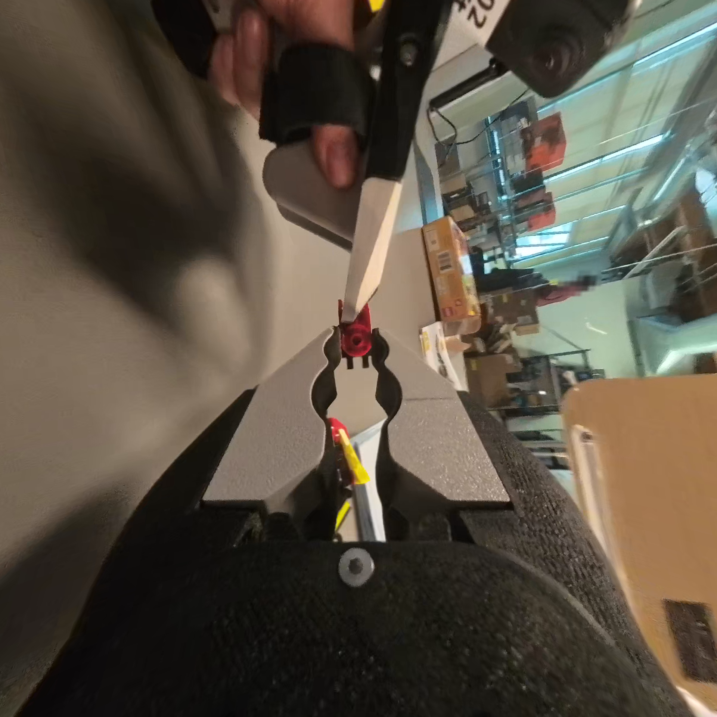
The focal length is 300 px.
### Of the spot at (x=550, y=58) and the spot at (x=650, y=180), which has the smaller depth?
the spot at (x=550, y=58)

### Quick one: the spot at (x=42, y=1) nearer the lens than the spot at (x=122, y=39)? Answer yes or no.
yes

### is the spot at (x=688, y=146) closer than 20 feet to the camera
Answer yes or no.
yes

